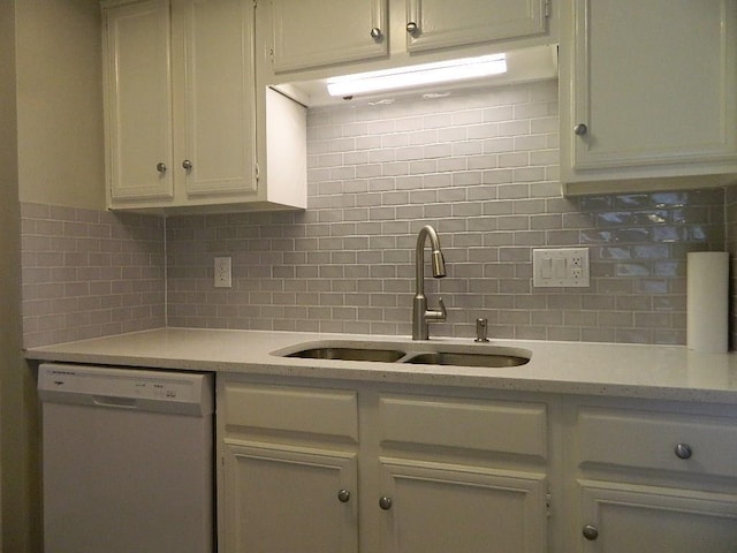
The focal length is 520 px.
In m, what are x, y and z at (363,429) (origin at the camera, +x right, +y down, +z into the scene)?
(-0.01, 0.43, 1.49)

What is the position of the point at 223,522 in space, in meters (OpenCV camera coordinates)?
(-0.45, 0.77, 1.63)

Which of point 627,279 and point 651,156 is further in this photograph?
point 627,279

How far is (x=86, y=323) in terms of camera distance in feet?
6.80

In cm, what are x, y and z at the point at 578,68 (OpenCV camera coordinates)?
(62, -61, 154)

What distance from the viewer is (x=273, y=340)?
6.65 feet

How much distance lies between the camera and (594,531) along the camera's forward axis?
50.4 inches

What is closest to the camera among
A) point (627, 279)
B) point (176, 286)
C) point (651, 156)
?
point (651, 156)

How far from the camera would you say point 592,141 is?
1528 millimetres

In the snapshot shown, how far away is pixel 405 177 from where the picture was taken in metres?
2.05

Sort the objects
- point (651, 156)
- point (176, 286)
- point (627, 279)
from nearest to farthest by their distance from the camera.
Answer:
point (651, 156)
point (627, 279)
point (176, 286)

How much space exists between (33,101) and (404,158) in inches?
53.4

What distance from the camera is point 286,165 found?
6.69ft

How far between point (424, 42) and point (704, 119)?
845 mm

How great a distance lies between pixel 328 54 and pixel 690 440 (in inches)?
61.1

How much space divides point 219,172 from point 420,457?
1.26 meters

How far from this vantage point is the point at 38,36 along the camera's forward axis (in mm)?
1885

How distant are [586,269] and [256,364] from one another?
117cm

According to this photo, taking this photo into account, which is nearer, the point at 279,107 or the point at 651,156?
the point at 651,156

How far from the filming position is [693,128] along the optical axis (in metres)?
1.45

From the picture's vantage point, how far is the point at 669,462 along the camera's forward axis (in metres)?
1.23

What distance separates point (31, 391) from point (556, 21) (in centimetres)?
215

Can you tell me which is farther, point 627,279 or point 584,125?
point 627,279
